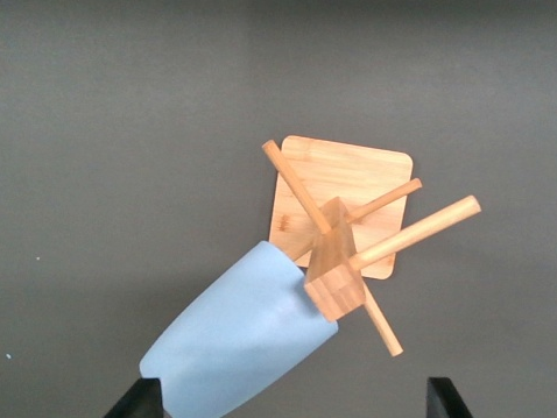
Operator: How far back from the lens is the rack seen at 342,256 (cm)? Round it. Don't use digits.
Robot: Twenty-five centimetres.
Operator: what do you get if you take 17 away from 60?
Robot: it's 43
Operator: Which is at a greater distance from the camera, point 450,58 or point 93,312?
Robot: Point 93,312.
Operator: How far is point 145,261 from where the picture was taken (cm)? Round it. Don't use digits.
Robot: Sixty-one centimetres.
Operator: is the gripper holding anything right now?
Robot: no, the fingers are wide apart and don't seem to be holding anything.
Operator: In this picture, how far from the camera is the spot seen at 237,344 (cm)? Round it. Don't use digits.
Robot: Twenty-five centimetres.
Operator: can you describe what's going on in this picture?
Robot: a wooden stand with a square base and several round pegs sits on a plain flat surface, seen from above. a smooth, tapered object is right beside it, and the tips of a gripper poke in at the bottom edge.
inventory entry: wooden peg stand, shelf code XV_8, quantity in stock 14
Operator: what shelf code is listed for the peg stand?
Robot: the shelf code listed is XV_8.
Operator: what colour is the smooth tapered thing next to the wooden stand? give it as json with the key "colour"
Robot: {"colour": "light blue"}
